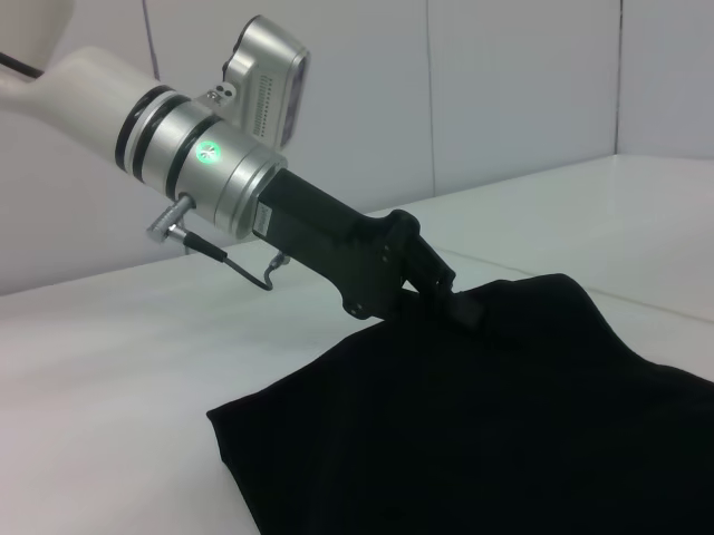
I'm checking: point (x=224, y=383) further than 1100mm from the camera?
No
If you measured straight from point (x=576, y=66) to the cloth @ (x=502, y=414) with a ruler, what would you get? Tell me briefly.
That's roughly 885mm.
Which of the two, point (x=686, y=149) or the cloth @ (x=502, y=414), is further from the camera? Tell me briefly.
Farther: point (x=686, y=149)
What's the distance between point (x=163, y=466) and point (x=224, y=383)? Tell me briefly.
Estimated: 98mm.
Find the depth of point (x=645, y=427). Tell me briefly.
Around 362mm.
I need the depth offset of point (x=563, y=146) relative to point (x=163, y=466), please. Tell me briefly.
The gap is 778mm.
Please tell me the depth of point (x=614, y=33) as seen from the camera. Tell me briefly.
About 1143mm from the camera.
